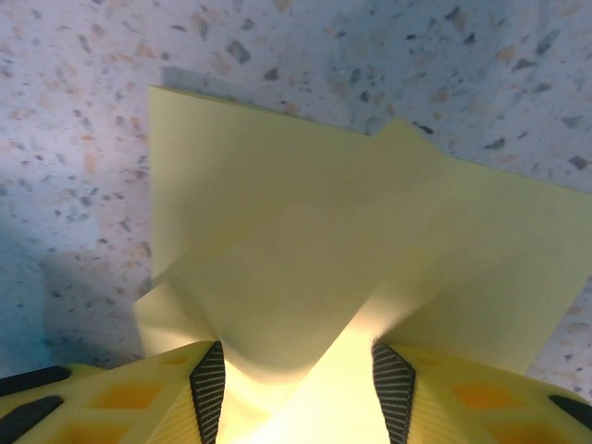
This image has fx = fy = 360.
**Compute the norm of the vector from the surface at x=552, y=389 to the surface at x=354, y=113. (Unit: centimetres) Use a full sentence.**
The distance from the surface at x=552, y=389 to the surface at x=354, y=113 is 6.2 cm.

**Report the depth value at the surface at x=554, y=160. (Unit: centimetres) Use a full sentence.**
The distance between the lens and the surface at x=554, y=160 is 6.3 cm.

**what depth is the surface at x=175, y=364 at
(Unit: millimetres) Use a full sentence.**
From the viewpoint of this photo, the surface at x=175, y=364 is 76 mm away.

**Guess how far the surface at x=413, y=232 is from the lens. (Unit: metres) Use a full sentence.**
The surface at x=413, y=232 is at a depth of 0.075 m.

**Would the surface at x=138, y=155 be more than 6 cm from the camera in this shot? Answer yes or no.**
Yes

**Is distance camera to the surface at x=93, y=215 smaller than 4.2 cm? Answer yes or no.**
No

